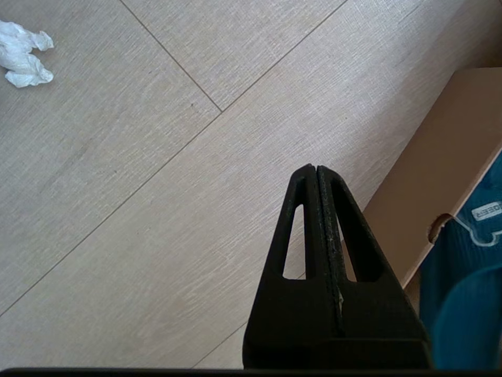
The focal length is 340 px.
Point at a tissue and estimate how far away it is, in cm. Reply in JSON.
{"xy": [15, 41], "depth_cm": 31.0}
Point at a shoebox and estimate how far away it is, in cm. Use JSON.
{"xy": [488, 122], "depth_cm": 31.3}
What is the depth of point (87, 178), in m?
0.372
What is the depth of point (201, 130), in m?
0.375
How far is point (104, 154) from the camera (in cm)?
36.7
